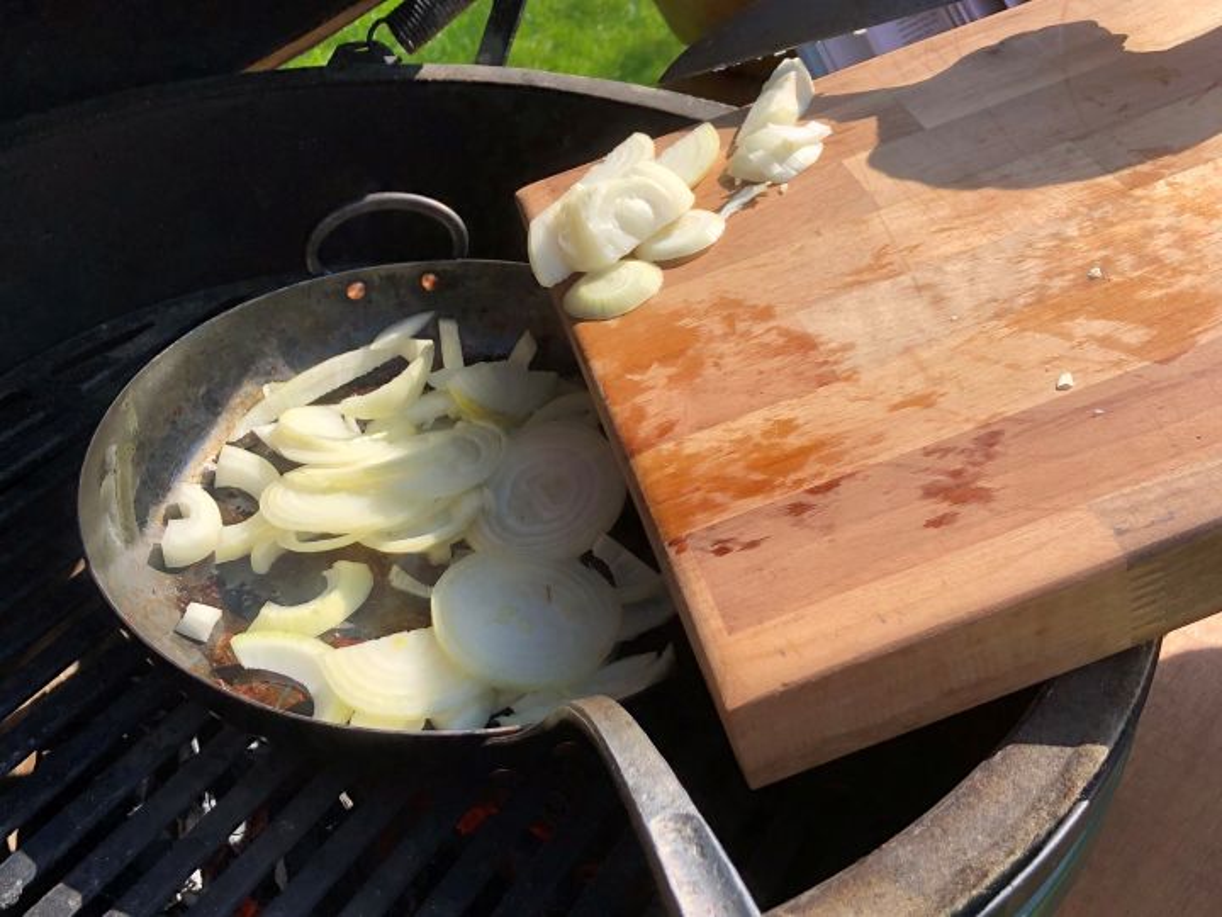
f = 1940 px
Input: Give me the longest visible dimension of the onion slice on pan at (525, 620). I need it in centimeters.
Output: It measures roughly 7 cm.
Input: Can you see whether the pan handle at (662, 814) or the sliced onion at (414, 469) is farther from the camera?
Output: The sliced onion, it's more distant.
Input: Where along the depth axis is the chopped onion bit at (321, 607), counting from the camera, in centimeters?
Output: Roughly 75 cm from the viewpoint.
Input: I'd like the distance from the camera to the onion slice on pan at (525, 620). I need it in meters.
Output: It's about 0.73 m away.
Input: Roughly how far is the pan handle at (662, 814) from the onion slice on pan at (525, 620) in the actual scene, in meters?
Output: 0.17 m or so.
